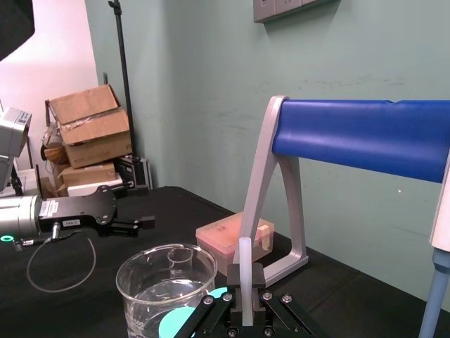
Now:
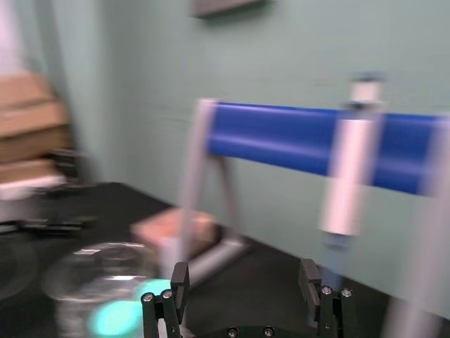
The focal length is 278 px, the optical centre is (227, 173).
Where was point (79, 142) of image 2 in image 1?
[140, 148]
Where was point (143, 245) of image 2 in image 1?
[203, 249]
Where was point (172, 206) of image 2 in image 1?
[229, 212]
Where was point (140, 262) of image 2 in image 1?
[202, 267]
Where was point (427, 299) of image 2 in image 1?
out of view
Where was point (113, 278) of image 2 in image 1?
[174, 280]
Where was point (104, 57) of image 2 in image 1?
[167, 67]
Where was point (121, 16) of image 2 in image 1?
[185, 28]
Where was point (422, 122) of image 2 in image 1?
out of view
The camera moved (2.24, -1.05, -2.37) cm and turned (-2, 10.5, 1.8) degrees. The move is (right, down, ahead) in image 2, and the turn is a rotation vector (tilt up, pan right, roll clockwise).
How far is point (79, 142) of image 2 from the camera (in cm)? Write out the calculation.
In image 1: (140, 148)
Lens distortion: small
With the camera's turn undone = (140, 148) rotated by (2, -10.5, -1.8) degrees = (78, 140)
Shift in y = 140 - 142 = -2 px, too small to triangulate
Depth: about 175.3 cm
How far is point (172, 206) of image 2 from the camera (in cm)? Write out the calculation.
In image 1: (229, 212)
Lens distortion: small
With the camera's turn undone = (229, 212) rotated by (2, -10.5, -1.8) degrees = (179, 203)
Shift in x = 179 - 172 = 7 px, too small to triangulate
Depth: about 69.5 cm
